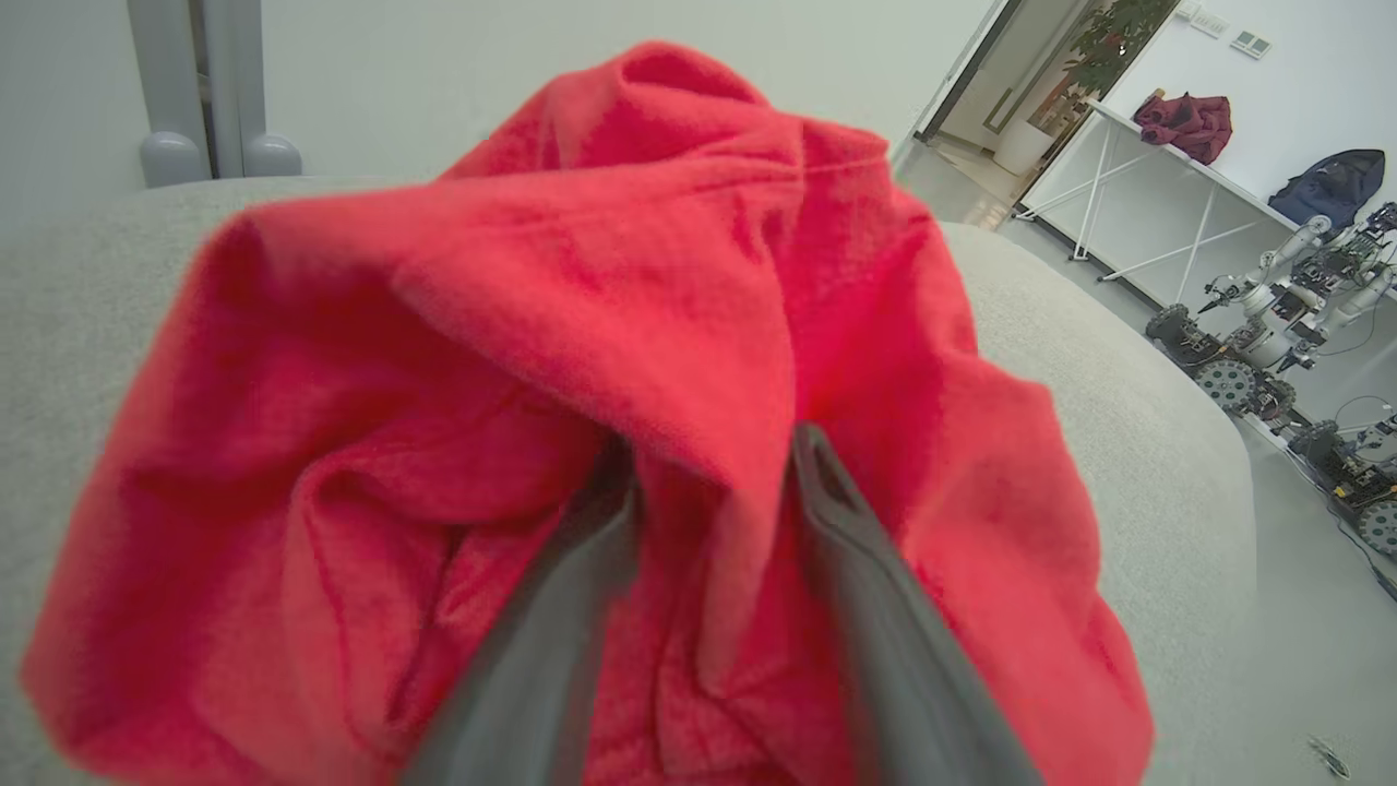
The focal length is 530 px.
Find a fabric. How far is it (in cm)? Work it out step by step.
Position in the image: (1185, 121)
Edges: (1139, 124), (1231, 132)
Size in pixels = √((1231 − 1139)² + (132 − 124)²) = 92 px
Real size ≈ 43.2 cm
Depth = focal length × real size ÷ size in pixels = 530 × 43.2 ÷ 92 = 248.9 cm
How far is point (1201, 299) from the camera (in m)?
2.574
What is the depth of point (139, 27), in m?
0.346
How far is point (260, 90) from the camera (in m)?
0.416
